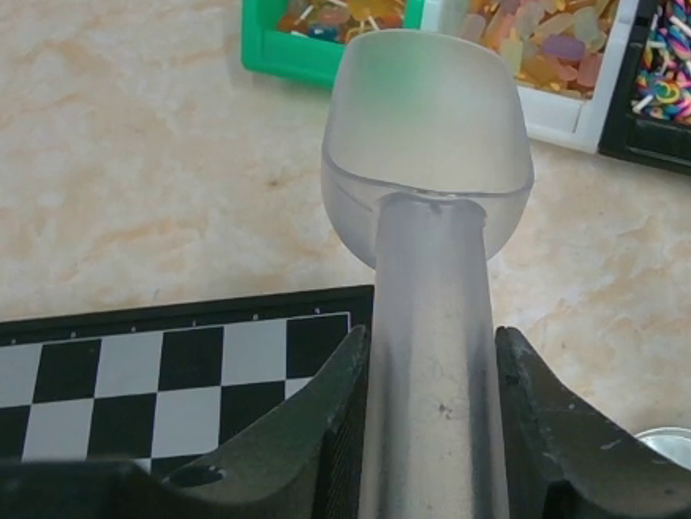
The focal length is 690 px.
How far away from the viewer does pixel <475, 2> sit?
approximately 0.455 metres
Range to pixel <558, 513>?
approximately 0.065 metres
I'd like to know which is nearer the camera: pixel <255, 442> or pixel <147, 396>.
pixel <255, 442>
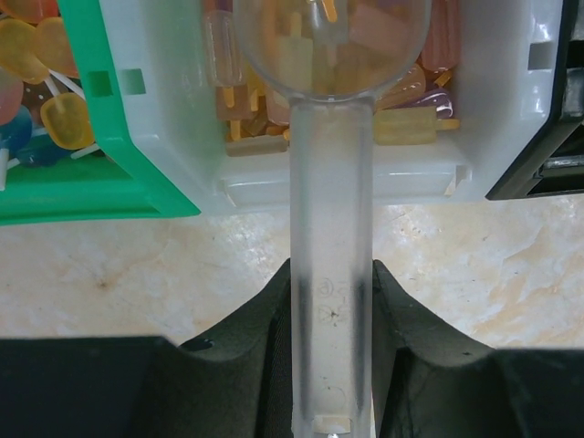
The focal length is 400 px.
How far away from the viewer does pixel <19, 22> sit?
approximately 0.161 metres
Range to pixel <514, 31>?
approximately 0.104 metres
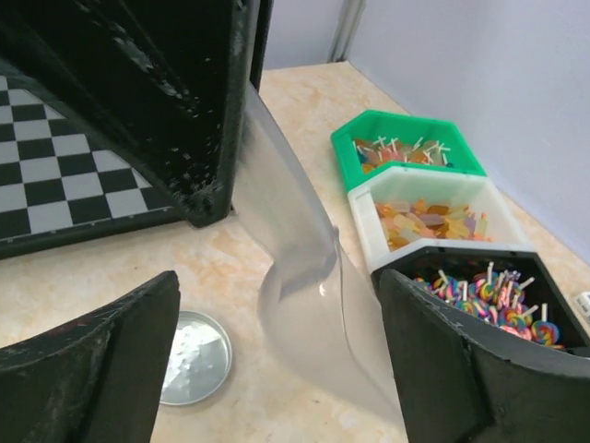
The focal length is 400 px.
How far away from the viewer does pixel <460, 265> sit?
approximately 0.426 metres
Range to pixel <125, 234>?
approximately 0.422 metres
